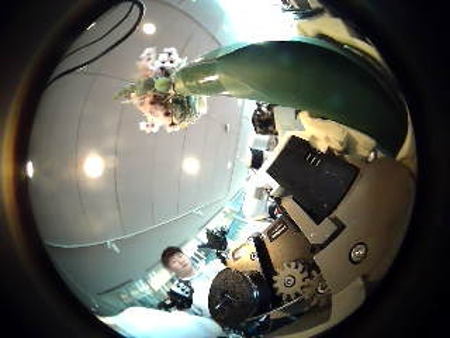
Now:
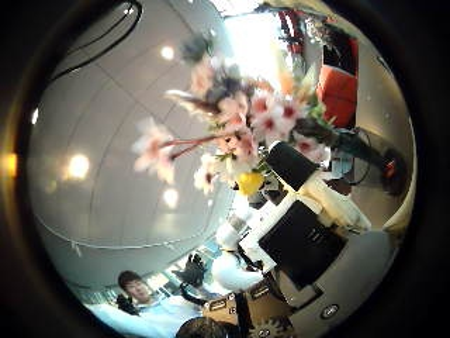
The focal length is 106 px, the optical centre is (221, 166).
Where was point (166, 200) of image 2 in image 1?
[188, 170]
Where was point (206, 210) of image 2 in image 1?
[226, 172]
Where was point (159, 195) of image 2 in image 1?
[180, 167]
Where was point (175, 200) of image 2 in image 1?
[196, 169]
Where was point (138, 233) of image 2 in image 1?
[168, 207]
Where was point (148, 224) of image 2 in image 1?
[175, 197]
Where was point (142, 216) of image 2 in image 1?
[168, 190]
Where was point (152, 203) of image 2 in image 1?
[175, 176]
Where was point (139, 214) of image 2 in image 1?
[166, 190]
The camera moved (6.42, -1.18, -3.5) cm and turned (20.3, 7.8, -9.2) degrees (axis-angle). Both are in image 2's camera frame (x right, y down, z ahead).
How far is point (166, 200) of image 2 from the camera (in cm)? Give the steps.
Match in image 1: (188, 170)
Lens distortion: too large to triangulate
Depth by eye ~ 186.7 cm
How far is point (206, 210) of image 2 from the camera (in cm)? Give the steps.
Match in image 1: (226, 172)
Lens distortion: small
With the camera's turn undone = (226, 172) rotated by (-20.3, -7.8, 9.2) degrees = (207, 212)
Parallax in y = 212 - 210 = 2 px, too small to triangulate
Depth by eye ~ 312.3 cm
